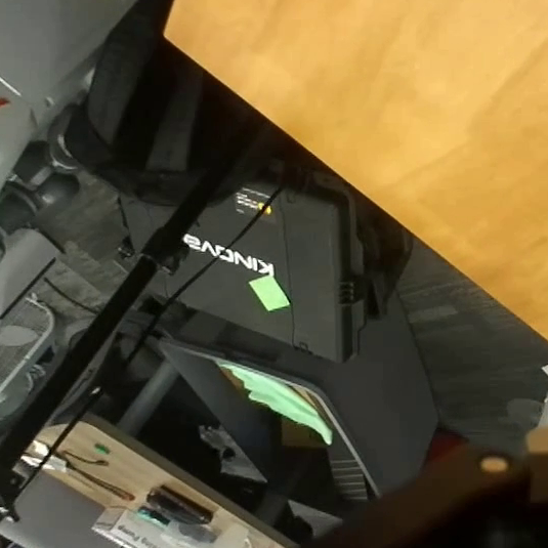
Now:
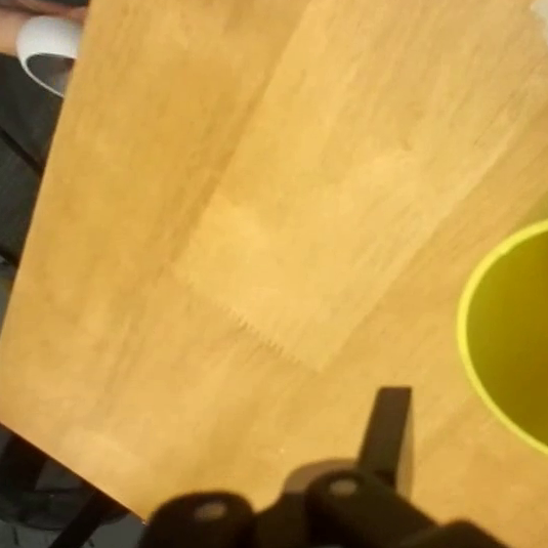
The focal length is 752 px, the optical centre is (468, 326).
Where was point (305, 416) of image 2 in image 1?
[438, 32]
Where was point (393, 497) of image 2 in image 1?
on the gripper
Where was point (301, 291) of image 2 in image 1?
out of view
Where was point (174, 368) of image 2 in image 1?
out of view
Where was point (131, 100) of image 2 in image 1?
out of view
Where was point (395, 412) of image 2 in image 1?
on the gripper
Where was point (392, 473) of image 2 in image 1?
on the gripper
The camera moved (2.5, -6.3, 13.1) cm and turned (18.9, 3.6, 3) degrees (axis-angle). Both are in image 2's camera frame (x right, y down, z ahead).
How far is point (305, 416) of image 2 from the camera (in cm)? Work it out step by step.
Same point in image 1: (438, 32)
Lens distortion: small
With the camera's turn undone = (438, 32) rotated by (-18.9, -3.6, -3) degrees = (386, 296)
Disparity in y = 296 − 416 = -120 px
Pixels from centre = 296 − 326 = -30 px
Depth = (focal length × move down − pixels from centre × move ahead) / disparity = (752 × (-6.3) − (-30) × 13.1) / (-120) = (-4737.6 − (-393)) / (-120) = -4344.6 / (-120) = 36.2 cm
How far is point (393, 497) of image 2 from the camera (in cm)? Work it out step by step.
Same point in image 1: it moves with the camera, so can't triangulate
Estimated depth ≈ 11.4 cm
